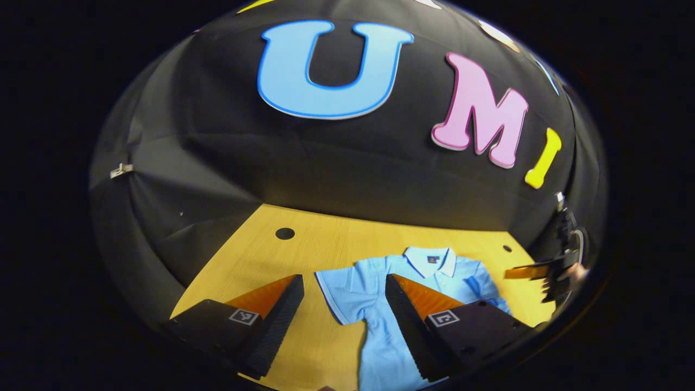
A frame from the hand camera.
The outspread sleeve near (341, 290) and point (341, 266): which one is nearer to the camera? Tell me briefly.
Answer:
The outspread sleeve near (341, 290) is closer to the camera.
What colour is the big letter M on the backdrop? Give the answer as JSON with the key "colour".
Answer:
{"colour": "pink"}
How far does point (480, 131) lie from the point of view of this shot? Tell me briefly.
Answer:
Approximately 30.6 centimetres.
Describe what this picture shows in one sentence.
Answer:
A fisheye view past two gripper fingers shows a light blue collared shirt on a wooden table, with another gripper at the right and large colourful letters on a black backdrop behind.
Between the outspread sleeve near (341, 290) and point (341, 266), how far is it? Tell me briefly.
Answer:
My estimate is 7.8 centimetres.
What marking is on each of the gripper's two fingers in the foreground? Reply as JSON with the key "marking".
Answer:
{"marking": "a black-and-white square tag"}
